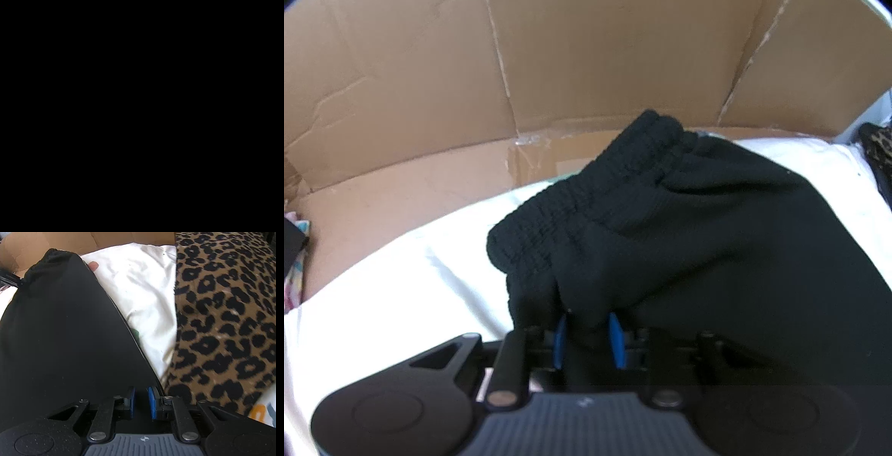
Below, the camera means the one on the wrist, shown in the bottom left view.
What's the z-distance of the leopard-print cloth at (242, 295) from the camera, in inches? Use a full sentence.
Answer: The leopard-print cloth at (242, 295) appears at a camera distance of 5.3 inches.
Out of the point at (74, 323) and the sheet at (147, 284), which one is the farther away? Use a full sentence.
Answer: Seen from the camera, of the point at (74, 323) and the sheet at (147, 284) the further one is the sheet at (147, 284).
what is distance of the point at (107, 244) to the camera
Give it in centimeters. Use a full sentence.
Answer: In this image, the depth of the point at (107, 244) is roughly 36.9 centimeters.
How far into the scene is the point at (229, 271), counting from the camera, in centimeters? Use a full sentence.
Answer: The point at (229, 271) lies at roughly 14.7 centimeters from the camera.
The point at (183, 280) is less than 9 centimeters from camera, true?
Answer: nope
